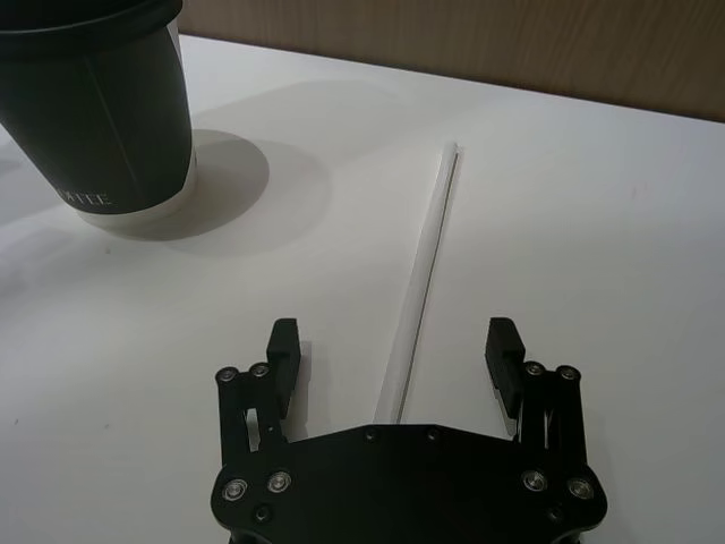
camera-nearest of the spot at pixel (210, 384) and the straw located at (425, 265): spot at pixel (210, 384)
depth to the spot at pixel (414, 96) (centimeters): 31.7
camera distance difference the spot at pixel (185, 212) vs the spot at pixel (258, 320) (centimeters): 4.1
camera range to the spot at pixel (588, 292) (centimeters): 21.6
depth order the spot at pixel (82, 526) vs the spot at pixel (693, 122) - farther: spot at pixel (693, 122)
